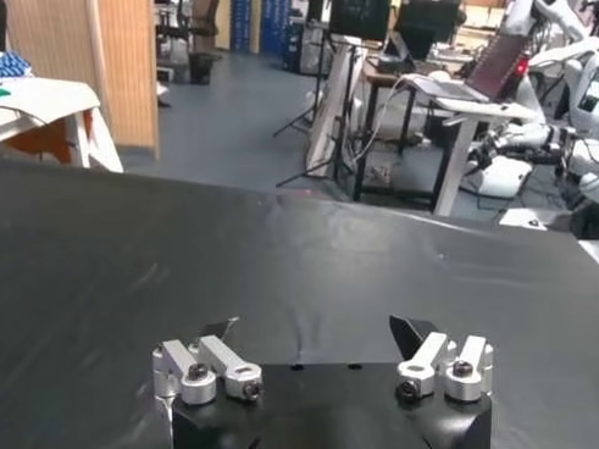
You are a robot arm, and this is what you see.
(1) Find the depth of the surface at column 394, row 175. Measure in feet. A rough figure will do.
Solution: 10 ft
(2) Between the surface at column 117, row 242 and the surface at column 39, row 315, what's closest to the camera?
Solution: the surface at column 39, row 315
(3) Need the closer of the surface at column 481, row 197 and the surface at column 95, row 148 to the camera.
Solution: the surface at column 95, row 148
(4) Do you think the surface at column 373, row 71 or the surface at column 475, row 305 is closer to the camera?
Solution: the surface at column 475, row 305
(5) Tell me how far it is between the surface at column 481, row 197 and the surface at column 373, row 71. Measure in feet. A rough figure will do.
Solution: 4 ft
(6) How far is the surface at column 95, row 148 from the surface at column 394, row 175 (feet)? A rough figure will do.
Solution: 7 ft
